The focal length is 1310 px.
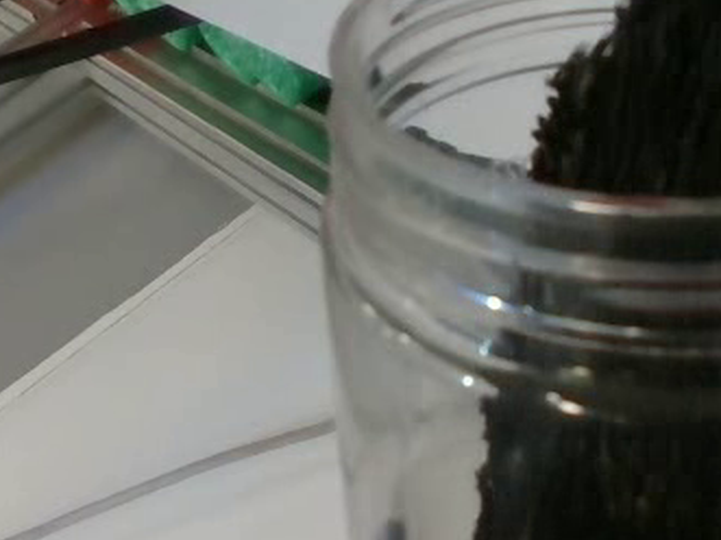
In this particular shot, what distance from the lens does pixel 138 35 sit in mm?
795

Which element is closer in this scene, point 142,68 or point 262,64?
point 262,64

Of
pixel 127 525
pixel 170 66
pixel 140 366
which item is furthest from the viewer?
pixel 170 66

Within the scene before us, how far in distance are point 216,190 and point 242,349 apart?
0.584 ft

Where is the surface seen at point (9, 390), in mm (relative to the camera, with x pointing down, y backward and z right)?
(81, -873, -235)

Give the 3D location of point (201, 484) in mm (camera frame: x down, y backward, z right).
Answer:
(124, -751, -92)

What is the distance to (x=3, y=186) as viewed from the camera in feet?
3.509

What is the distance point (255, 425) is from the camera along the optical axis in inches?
30.33

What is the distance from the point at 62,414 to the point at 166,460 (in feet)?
0.333

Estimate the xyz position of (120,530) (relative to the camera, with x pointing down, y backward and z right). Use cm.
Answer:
(15.0, -74.6, -13.8)

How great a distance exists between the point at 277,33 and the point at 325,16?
0.211 feet

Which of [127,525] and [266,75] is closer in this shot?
[127,525]

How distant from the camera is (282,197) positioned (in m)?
0.860

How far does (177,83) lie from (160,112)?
3.2cm

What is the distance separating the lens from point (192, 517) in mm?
735

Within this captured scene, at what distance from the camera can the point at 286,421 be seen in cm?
76.5

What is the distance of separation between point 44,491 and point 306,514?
0.181 m

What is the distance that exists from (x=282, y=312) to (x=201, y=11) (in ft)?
0.691

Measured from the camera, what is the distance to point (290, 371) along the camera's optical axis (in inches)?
31.33

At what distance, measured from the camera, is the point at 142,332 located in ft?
2.864

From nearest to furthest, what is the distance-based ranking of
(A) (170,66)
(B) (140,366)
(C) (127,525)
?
1. (C) (127,525)
2. (B) (140,366)
3. (A) (170,66)

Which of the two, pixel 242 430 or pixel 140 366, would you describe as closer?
pixel 242 430

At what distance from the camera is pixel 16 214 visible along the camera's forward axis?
40.75 inches
